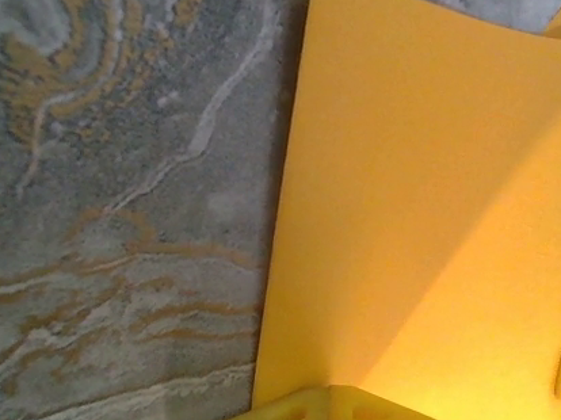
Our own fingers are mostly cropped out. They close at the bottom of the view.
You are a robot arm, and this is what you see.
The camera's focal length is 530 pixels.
The TCP reaches the paper at pixel (x=465, y=212) after a tool-frame translation of 2.6 cm to the right, 3.0 cm up and 2.0 cm forward.
